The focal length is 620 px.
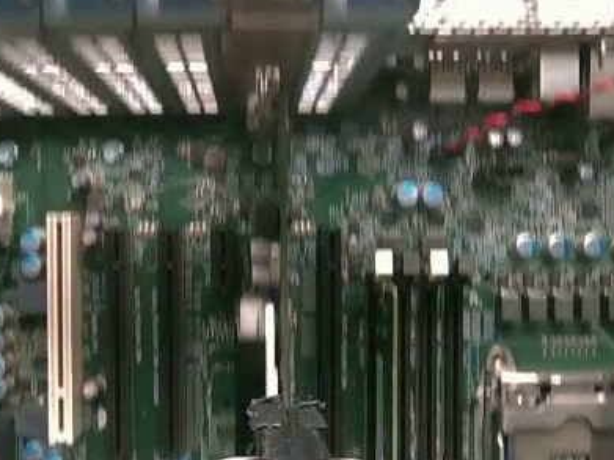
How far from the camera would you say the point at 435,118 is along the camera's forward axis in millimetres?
245

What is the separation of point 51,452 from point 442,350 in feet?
0.516

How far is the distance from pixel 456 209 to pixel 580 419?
9.5 centimetres

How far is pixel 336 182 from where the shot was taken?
24.5 cm

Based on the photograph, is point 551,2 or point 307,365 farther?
point 307,365

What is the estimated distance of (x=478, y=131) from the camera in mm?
241

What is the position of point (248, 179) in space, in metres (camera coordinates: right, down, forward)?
(-0.023, -0.020, 0.242)

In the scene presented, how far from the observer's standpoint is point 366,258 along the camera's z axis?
0.244m

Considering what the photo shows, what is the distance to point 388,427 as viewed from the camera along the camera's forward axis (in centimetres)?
24.2

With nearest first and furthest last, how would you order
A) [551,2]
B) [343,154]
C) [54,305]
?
1. [551,2]
2. [54,305]
3. [343,154]

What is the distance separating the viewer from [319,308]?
0.792 feet

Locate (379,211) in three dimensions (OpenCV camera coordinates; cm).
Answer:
(2.8, -0.7, 24.6)

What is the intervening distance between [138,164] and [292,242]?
0.222 ft

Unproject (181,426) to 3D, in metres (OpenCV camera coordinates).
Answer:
(-0.049, 0.077, 0.236)

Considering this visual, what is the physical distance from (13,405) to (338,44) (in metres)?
0.183

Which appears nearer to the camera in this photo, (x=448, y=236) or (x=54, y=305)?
(x=54, y=305)

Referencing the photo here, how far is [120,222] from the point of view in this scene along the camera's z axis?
237 millimetres

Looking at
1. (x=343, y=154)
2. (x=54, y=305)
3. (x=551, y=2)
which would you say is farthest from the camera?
(x=343, y=154)

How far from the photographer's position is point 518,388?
0.246m

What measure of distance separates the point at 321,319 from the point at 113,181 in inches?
3.83

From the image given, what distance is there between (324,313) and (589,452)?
118 millimetres

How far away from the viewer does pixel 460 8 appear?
193 mm

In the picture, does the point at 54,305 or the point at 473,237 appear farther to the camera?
the point at 473,237
